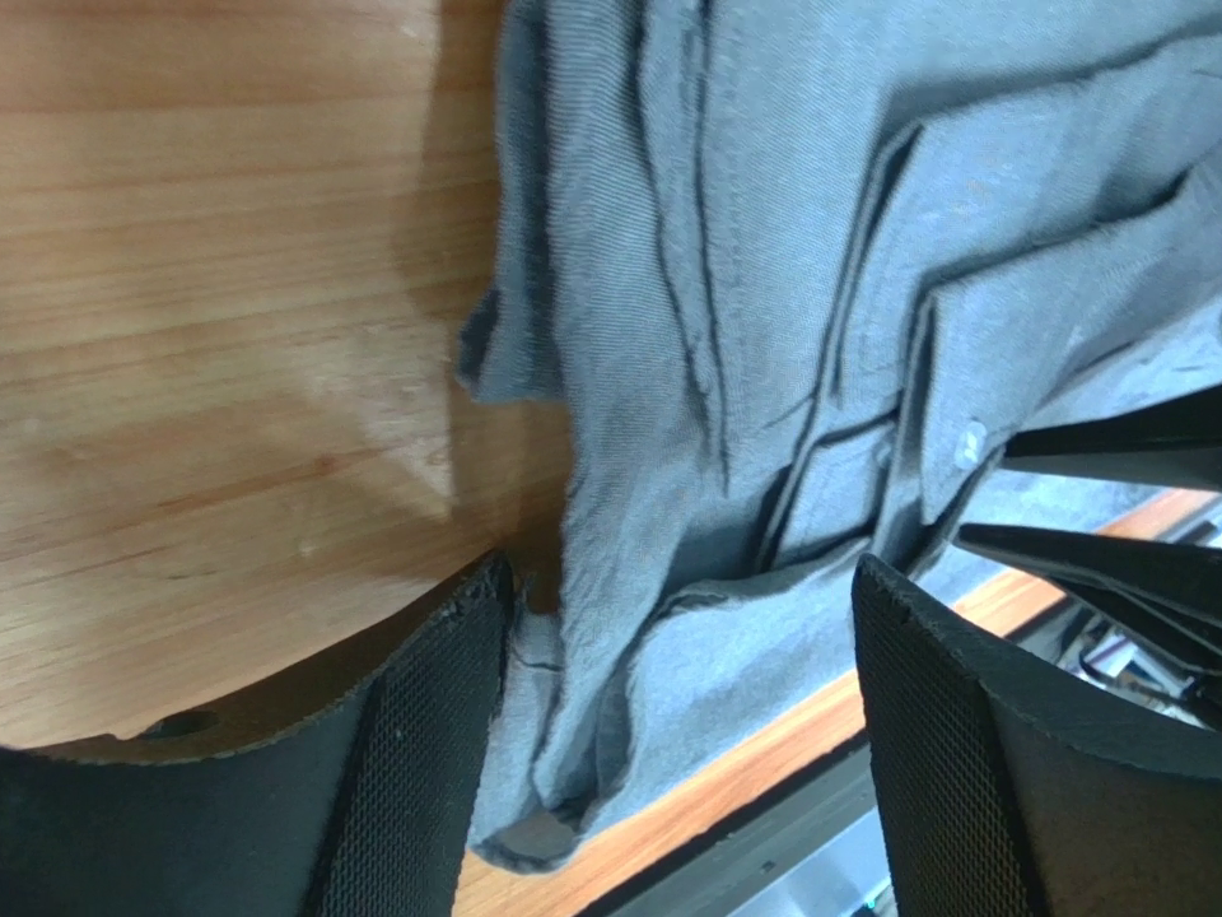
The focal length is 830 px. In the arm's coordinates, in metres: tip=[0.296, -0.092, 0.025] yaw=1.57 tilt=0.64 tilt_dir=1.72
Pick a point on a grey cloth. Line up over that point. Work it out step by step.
Grey cloth: at (905, 227)
Spot straight below the gripper: (651, 542)
Gap right in the picture ~ 0.053 m
Gap up in the picture ~ 0.048 m
Picture right, in the arm's axes = (cos(yaw), sin(yaw)) = (cos(1.57), sin(1.57)) = (0.001, 1.000)
Picture up, in the arm's axes = (-sin(yaw), cos(yaw)) = (-1.000, 0.001)
Move = gap right * picture right + gap up * picture up = 0.053 * (0.001, 1.000) + 0.048 * (-1.000, 0.001) = (-0.048, 0.053) m
Target = tip + move = (0.296, -0.092) + (-0.048, 0.053) = (0.248, -0.039) m
Length of the move = sqrt((-0.048)**2 + 0.053**2) = 0.072 m
Lined up already (within 0.02 m)? 0.072 >= 0.02, so no
